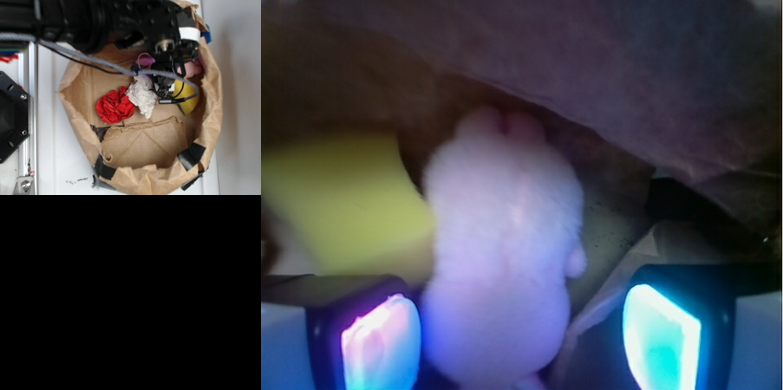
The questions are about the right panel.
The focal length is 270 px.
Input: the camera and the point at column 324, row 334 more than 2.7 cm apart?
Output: Yes
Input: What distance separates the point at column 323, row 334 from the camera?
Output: 43 mm.
